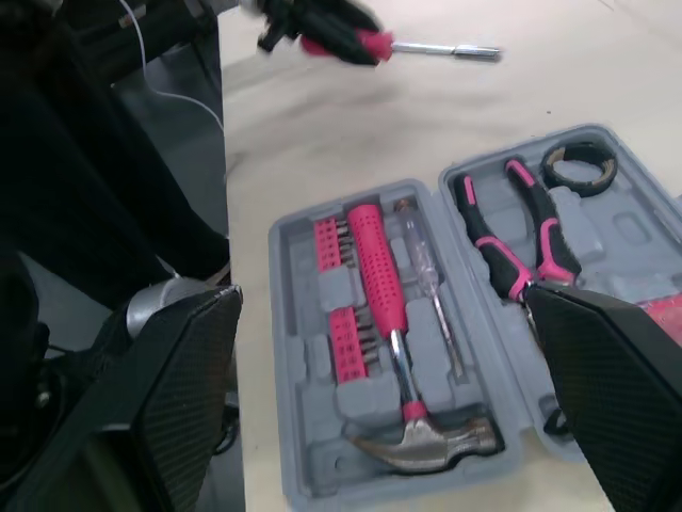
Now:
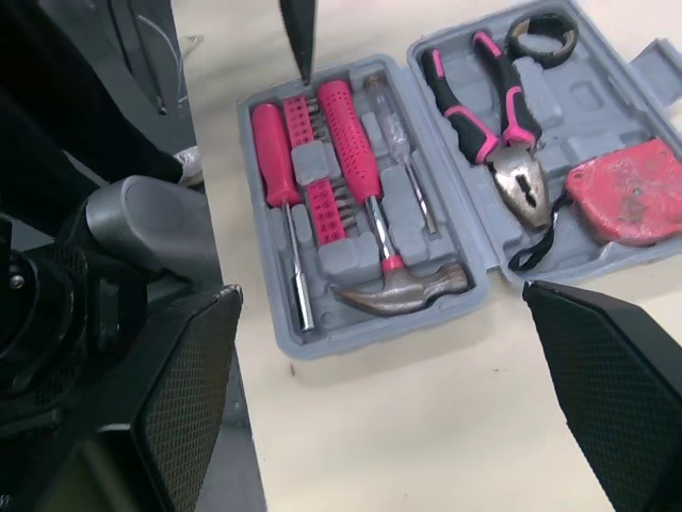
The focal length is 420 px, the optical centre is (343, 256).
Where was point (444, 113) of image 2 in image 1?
[475, 243]
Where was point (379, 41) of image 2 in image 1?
[413, 162]
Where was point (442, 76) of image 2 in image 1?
[474, 203]
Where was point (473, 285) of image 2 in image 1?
[503, 446]
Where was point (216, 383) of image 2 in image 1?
on the gripper
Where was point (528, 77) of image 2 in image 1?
[564, 208]
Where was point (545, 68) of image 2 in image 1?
[583, 197]
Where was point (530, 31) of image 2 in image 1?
[565, 159]
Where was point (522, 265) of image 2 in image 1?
[560, 426]
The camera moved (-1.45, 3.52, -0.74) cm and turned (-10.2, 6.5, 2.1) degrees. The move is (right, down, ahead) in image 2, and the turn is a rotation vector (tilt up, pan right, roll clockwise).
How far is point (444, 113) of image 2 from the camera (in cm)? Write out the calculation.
Match in image 1: (475, 243)
Lens distortion: small
With the camera's turn undone = (475, 243) rotated by (10.2, -6.5, -2.1) degrees = (425, 164)
Shift in y = 164 - 113 = 51 px
Pixels from centre = 164 - 256 = -92 px
Depth = (focal length · move down - pixels from centre · move ahead) / shift = (420 · 3.52 - (-92) · (-0.74)) / 51 = (1478.4 - 68.08) / 51 = 1410.32 / 51 = 27.7 cm
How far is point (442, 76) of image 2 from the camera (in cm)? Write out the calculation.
Match in image 1: (474, 203)
Lens distortion: small
With the camera's turn undone = (474, 203) rotated by (10.2, -6.5, -2.1) degrees = (424, 123)
Shift in y = 123 - 76 = 47 px
Pixels from centre = 123 - 256 = -133 px
Depth = (focal length · move down - pixels from centre · move ahead) / shift = (420 · 3.52 - (-133) · (-0.74)) / 47 = (1478.4 - 98.42) / 47 = 1379.98 / 47 = 29.4 cm
